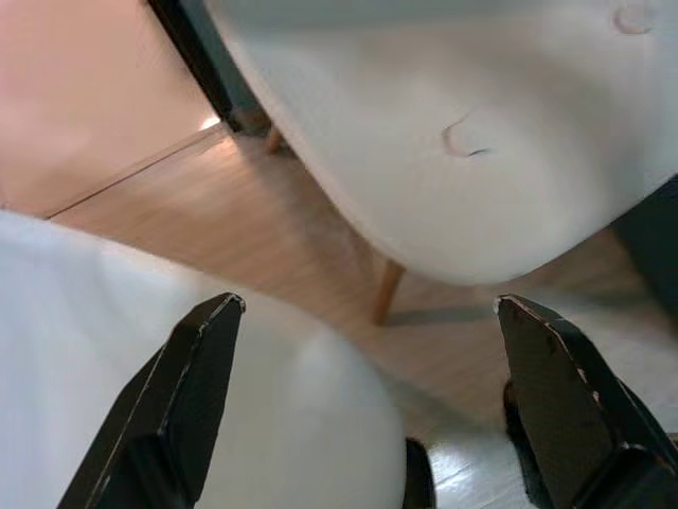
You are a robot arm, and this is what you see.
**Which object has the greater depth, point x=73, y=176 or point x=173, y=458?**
point x=73, y=176

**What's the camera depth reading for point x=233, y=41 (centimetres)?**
36.6

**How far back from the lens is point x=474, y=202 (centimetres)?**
33.3

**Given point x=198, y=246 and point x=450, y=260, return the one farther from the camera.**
point x=198, y=246

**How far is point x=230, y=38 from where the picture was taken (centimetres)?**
36.5

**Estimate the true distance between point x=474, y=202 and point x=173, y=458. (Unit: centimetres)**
30.2

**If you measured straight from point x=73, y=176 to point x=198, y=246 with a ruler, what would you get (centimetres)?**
30.7

